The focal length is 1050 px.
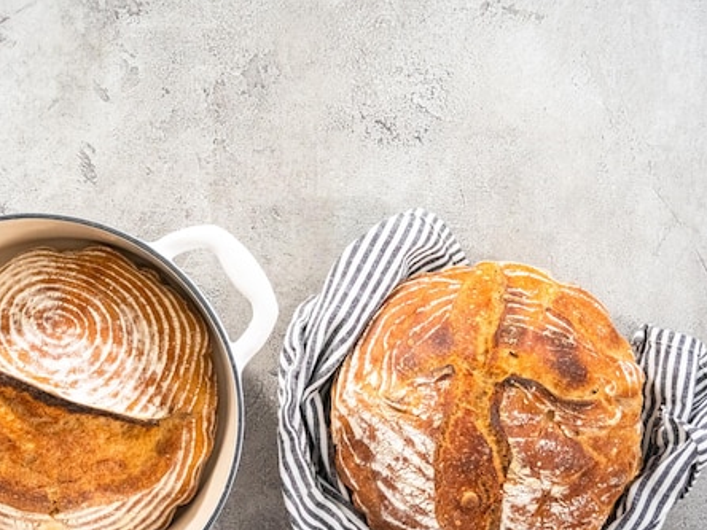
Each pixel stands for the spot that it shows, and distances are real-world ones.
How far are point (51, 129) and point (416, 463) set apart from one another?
1.74 feet

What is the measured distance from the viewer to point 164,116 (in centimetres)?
113

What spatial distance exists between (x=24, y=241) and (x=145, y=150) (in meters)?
0.20

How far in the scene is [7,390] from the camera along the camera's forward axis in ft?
3.00

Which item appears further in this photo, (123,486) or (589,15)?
(589,15)

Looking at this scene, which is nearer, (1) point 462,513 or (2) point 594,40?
(1) point 462,513

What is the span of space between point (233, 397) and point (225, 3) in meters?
0.45

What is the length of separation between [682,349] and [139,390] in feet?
1.73

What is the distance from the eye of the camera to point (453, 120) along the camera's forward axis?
1150 mm

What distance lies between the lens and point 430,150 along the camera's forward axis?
1148 mm

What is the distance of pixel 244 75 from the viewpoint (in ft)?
3.73

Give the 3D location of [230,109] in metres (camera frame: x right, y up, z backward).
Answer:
(-0.13, 0.17, -1.13)

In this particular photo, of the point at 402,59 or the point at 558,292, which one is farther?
the point at 402,59

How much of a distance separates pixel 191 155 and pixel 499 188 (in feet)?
1.10

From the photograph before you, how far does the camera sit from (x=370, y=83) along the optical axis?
114 centimetres

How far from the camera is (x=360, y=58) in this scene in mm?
1147

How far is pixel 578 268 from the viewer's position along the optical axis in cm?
116

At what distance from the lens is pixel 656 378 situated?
1046mm

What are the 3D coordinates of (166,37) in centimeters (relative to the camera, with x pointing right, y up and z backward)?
(-20, 25, -114)

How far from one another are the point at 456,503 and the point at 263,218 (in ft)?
1.24

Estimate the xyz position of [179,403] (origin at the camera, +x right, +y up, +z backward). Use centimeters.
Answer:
(-16, -13, -95)
